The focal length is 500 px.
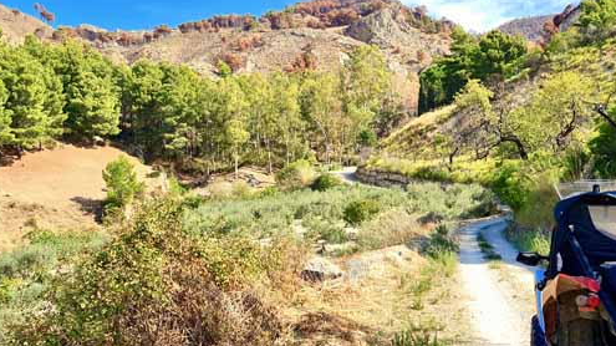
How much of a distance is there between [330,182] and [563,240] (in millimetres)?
41156

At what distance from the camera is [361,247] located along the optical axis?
48.1ft

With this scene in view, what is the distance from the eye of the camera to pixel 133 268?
5056 millimetres

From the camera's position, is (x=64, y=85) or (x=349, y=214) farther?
(x=64, y=85)

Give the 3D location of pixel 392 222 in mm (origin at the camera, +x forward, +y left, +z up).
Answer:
(17017, -2940, -1695)

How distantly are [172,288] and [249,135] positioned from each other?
59153 mm

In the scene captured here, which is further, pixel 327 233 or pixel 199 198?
pixel 199 198

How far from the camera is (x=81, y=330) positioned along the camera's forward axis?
447 cm

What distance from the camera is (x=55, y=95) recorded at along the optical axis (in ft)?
182

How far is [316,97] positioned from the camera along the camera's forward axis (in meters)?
70.8

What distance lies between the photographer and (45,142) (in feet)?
179

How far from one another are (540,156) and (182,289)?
18.1 m

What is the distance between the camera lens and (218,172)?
2519 inches

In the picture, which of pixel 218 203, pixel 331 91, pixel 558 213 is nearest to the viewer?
pixel 558 213

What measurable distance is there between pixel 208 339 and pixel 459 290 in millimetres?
6253

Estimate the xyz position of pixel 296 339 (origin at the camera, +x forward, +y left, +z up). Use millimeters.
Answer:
(5835, 114, -1921)

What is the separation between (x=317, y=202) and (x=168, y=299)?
83.9 feet

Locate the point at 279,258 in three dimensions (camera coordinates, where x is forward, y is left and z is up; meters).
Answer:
(7.41, 0.40, -1.25)

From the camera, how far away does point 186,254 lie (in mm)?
5622

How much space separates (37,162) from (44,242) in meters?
24.0

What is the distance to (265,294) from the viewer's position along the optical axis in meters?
6.00

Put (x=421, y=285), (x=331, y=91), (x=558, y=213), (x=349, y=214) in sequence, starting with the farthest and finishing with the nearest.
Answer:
(x=331, y=91)
(x=349, y=214)
(x=421, y=285)
(x=558, y=213)

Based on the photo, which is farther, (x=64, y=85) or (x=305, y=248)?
(x=64, y=85)
